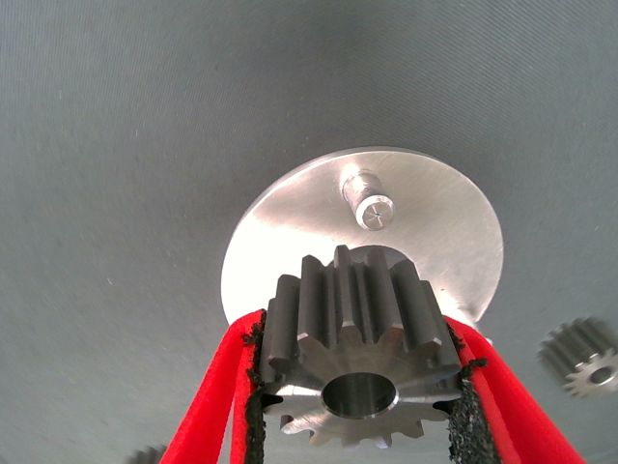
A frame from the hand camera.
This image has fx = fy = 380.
What's the depth to the disc at column 445, row 226?
=> 165 millimetres.
What's the minimum gripper opening that fits around the gear at column 359, row 364?
=> 39 millimetres.
